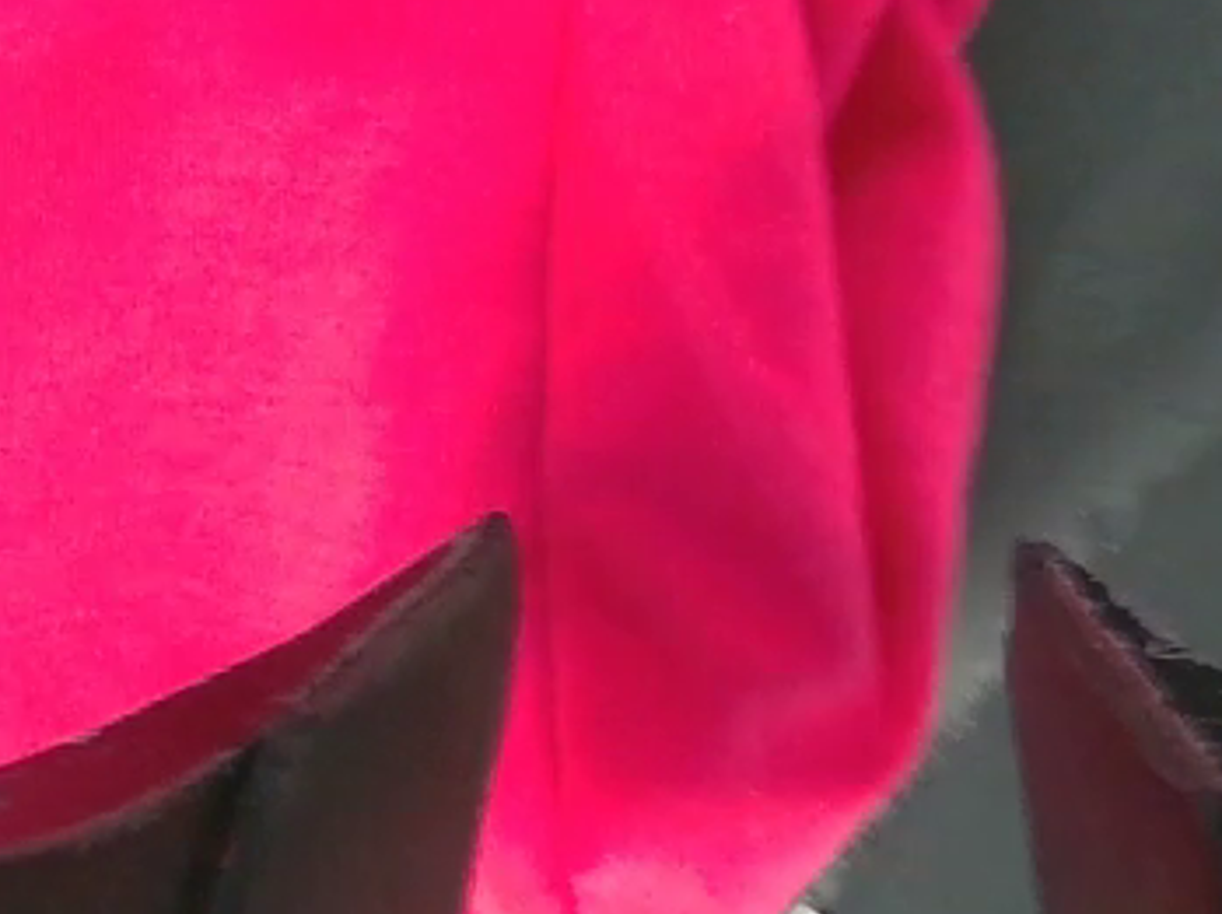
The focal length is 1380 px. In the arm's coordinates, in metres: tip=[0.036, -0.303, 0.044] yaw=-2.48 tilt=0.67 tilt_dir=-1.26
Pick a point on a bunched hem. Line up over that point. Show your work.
Bunched hem: pixel (754, 432)
Going straight down, the gripper lands at: (752, 552)
Gap right in the picture ≈ 0.000 m
Gap up in the picture ≈ 0.014 m
Picture right, in the arm's axes = (cos(yaw), sin(yaw)) = (cos(-2.48), sin(-2.48)) = (-0.789, -0.614)
Picture up, in the arm's axes = (-sin(yaw), cos(yaw)) = (0.614, -0.789)
Move = gap right × picture right + gap up × picture up = 0.000 × (-0.789, -0.614) + 0.014 × (0.614, -0.789) = (0.009, -0.011) m
Goal = tip + move = (0.036, -0.303) + (0.009, -0.011) = (0.045, -0.314) m
Distance to move = √(0.009² + (-0.011)²) = 0.014 m
Lined up already (within 0.02 m)? 0.014 < 0.02, so yes
